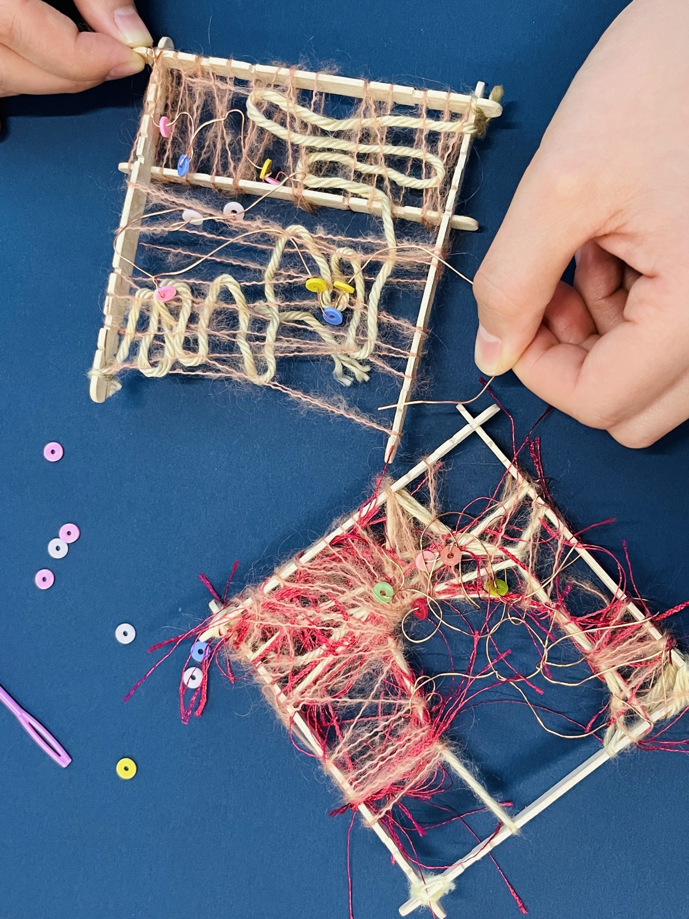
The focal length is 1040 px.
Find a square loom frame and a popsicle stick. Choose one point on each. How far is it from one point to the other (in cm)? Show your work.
Square loom frame: pixel (280, 192), depth: about 31.3 cm
Popsicle stick: pixel (429, 289), depth: about 30.1 cm
Difference in the image plane: about 5.4 cm
Depth difference = 31.3 - 30.1 = 1.2 cm
Total distance = sqrt(difference in the image plane^2 + depth difference^2) = sqrt(5.4^2 + 1.2^2) = 5.5 cm
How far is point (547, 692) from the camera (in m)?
0.325
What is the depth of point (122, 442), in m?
0.336
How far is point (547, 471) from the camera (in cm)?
32.1
